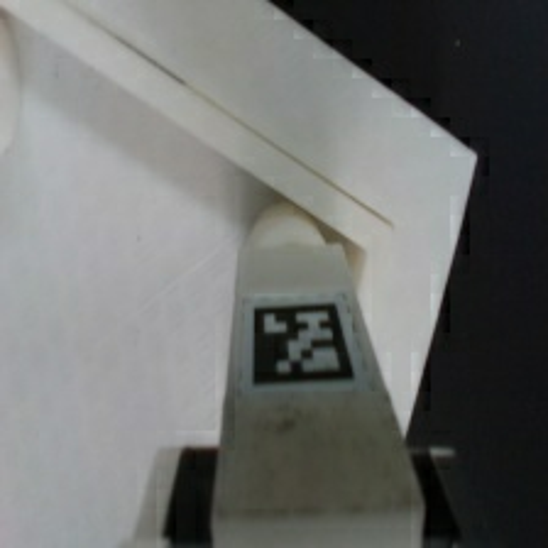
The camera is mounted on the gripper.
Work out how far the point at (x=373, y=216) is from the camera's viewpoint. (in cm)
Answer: ~12 cm
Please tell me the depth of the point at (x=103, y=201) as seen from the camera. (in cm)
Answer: ~14 cm
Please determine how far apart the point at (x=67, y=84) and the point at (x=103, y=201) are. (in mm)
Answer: ~25 mm
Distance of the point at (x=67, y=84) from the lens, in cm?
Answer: ~13 cm
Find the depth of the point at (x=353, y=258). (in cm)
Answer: ~13 cm
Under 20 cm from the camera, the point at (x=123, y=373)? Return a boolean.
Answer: true
